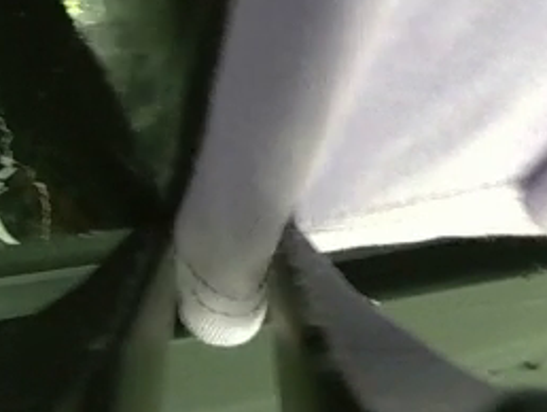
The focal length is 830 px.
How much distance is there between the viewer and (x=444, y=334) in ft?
0.730

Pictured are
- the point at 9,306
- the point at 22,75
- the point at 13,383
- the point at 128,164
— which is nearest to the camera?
the point at 13,383

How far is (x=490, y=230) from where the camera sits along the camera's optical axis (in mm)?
168

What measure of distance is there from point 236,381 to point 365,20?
0.119 metres

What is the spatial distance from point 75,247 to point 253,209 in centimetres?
3.2

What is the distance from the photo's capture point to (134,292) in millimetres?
105

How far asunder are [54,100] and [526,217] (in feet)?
0.328

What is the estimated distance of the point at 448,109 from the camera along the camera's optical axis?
0.443 feet

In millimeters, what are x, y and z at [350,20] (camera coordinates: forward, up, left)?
(105, 24, -10)

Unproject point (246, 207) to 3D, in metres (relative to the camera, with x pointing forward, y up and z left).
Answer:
(0.128, 0.000, 0.004)

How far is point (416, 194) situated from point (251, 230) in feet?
0.114

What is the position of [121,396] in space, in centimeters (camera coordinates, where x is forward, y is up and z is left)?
(8.5, -1.9, 1.5)

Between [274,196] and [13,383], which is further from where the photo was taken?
[274,196]

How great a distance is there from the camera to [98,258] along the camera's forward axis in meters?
0.144

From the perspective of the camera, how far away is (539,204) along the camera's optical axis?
156 millimetres

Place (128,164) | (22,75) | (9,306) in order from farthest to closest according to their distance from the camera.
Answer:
1. (9,306)
2. (128,164)
3. (22,75)

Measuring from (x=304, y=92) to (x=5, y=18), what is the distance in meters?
0.041

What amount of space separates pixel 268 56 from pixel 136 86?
0.018m

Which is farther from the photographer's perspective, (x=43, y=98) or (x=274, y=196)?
(x=274, y=196)

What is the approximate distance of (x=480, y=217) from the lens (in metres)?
0.163

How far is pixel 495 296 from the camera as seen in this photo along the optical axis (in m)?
0.213

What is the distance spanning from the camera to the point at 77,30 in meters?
0.098

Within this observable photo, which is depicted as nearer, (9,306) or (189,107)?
(189,107)
